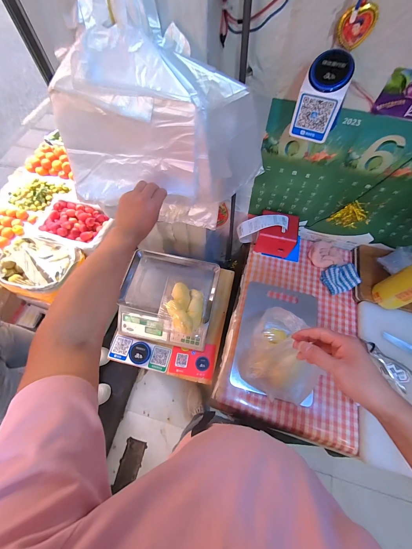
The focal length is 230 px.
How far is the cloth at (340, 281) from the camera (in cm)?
78.2
